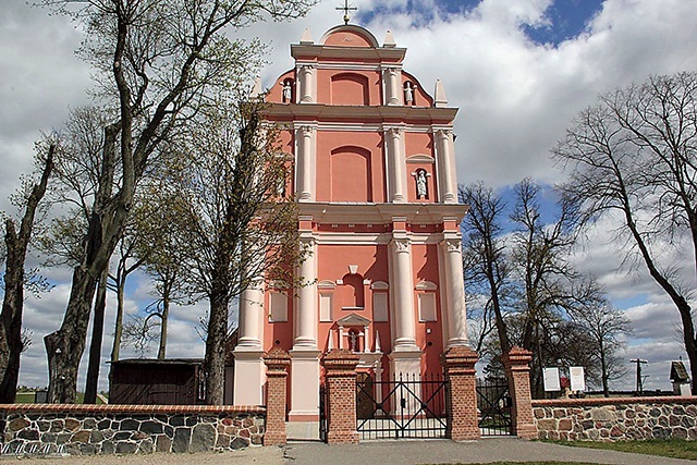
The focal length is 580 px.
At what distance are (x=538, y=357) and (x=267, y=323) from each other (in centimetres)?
1313

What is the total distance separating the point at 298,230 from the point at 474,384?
1064 cm

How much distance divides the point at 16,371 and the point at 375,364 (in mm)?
12047

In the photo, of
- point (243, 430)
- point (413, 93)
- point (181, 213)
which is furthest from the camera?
point (413, 93)

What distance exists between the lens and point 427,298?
902 inches

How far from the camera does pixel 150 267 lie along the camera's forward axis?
15547 mm

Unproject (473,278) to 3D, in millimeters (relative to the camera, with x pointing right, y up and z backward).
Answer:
(6378, -2340, -29516)

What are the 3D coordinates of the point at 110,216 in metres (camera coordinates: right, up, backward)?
(-6.07, 0.42, -14.73)

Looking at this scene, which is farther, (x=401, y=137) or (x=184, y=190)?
(x=401, y=137)

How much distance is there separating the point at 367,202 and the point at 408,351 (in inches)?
251

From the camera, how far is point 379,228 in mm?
23406

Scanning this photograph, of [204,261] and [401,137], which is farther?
[401,137]

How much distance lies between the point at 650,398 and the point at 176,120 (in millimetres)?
13975

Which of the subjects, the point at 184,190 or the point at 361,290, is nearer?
the point at 184,190

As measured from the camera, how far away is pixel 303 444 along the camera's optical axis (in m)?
12.3

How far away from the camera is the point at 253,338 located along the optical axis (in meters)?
20.8

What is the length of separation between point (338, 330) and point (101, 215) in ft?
32.7

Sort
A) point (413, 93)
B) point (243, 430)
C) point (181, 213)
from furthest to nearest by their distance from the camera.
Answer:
point (413, 93)
point (181, 213)
point (243, 430)

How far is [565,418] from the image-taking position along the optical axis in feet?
43.7

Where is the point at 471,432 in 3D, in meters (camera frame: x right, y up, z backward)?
(2.73, -4.46, -12.85)

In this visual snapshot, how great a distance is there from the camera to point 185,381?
66.8 ft

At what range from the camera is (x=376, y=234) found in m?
23.3

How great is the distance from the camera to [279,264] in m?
17.5
